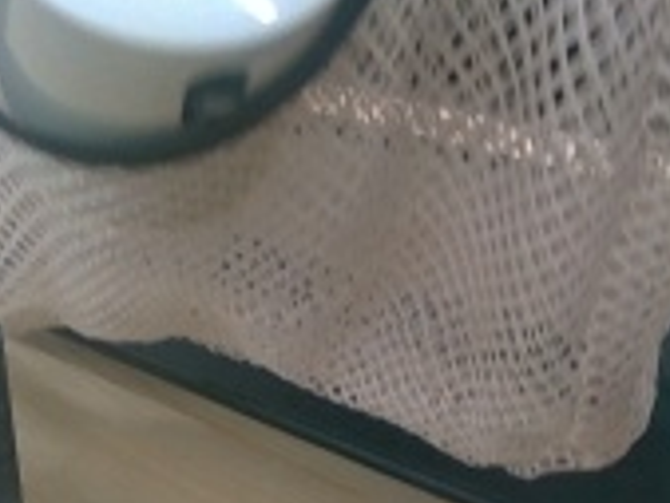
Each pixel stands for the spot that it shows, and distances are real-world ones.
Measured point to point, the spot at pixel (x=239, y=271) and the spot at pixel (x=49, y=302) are 0.07 m apart.
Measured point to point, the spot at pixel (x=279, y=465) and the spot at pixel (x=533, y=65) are 0.20 m apart.
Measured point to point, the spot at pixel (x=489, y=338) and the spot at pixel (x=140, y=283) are 0.10 m apart.
